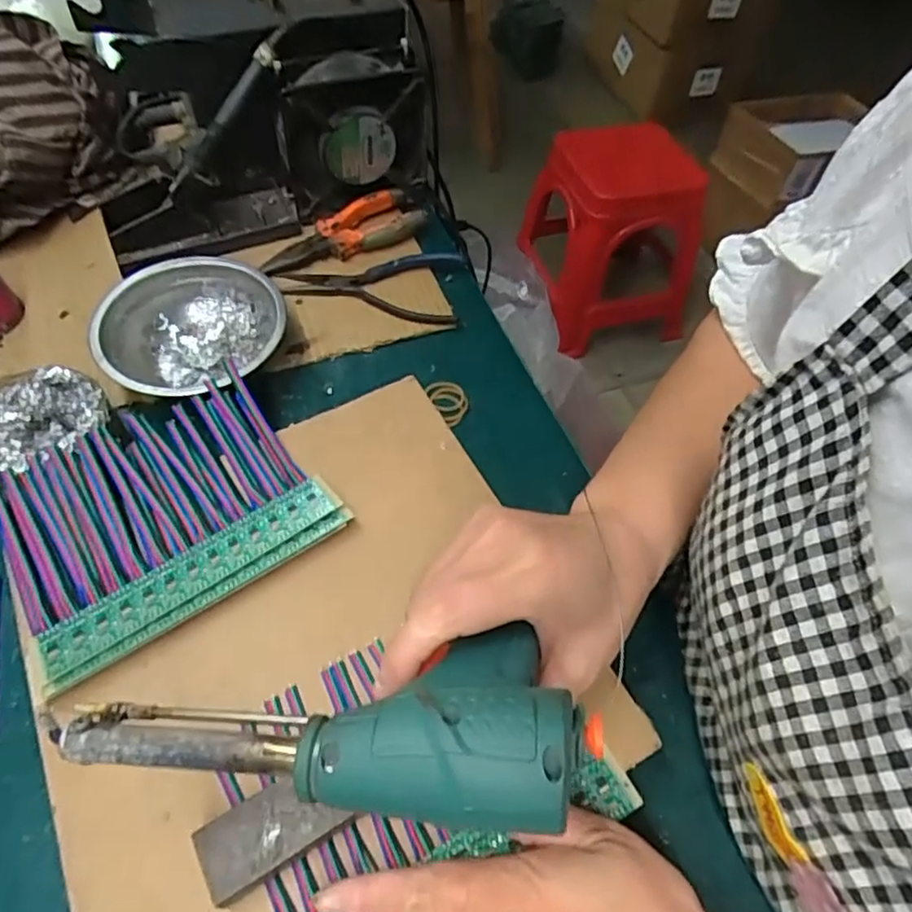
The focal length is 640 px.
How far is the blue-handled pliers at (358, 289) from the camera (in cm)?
51.7
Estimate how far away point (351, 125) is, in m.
0.510
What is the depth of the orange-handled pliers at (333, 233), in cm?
54.2
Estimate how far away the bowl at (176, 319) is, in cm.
45.6
